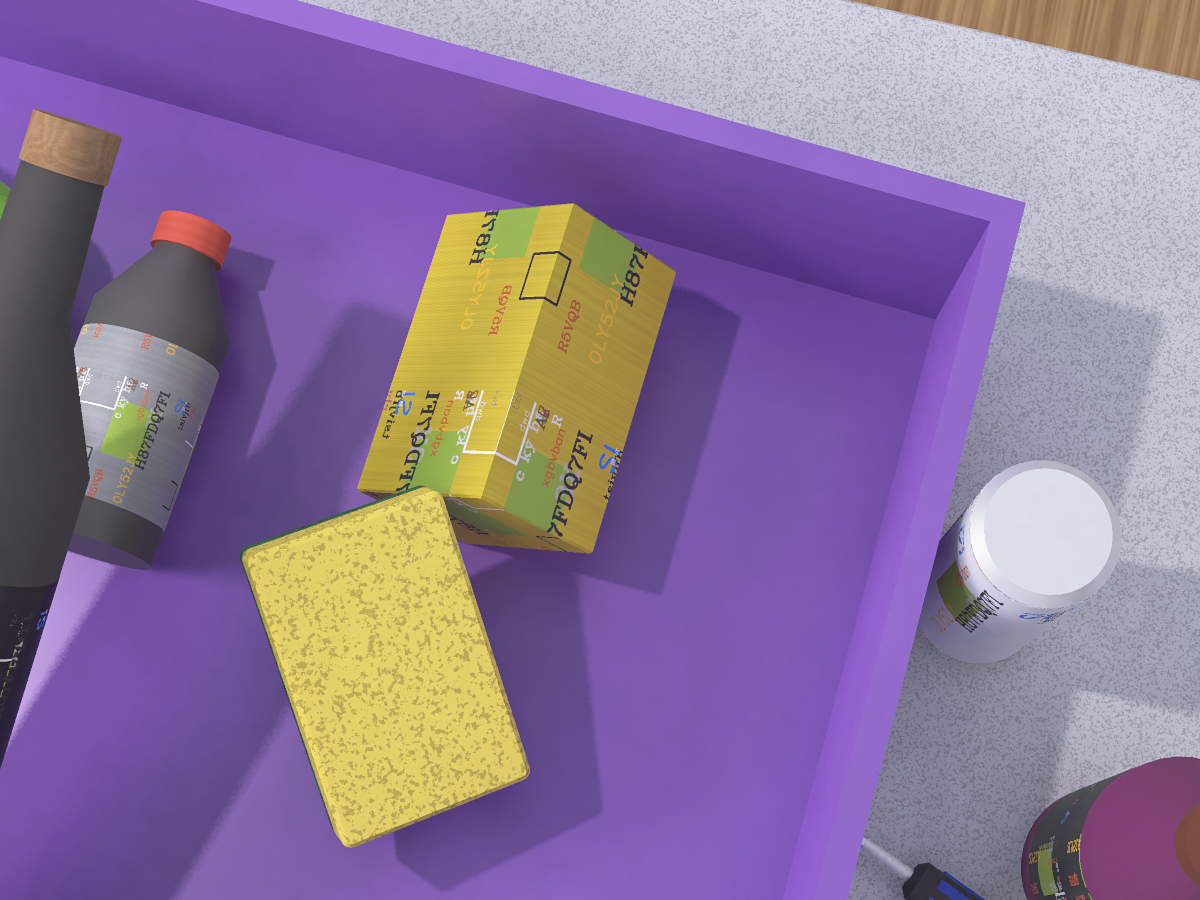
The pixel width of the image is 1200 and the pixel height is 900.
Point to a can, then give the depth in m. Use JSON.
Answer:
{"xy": [1019, 561], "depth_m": 0.732}

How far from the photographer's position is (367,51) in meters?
0.794

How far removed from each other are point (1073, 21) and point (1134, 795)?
3.595ft

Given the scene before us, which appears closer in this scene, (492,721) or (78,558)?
(492,721)

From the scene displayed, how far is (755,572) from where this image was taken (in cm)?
86.3

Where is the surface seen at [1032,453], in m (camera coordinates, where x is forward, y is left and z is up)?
(0.881, -0.180, -0.001)

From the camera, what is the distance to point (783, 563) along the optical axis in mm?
864

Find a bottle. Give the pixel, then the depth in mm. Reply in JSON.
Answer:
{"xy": [148, 386], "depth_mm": 821}

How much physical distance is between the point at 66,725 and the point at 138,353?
0.499 feet

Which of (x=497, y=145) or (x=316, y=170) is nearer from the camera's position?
(x=497, y=145)

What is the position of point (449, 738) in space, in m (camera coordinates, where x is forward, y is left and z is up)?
(0.778, 0.055, -0.106)

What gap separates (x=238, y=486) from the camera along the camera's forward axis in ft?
2.848

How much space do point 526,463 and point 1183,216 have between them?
0.321 meters

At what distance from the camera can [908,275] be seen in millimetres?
853

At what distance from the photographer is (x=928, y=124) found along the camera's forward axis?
917mm

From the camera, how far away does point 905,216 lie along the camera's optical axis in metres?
0.797

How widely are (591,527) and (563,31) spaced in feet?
0.793

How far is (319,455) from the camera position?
0.872m
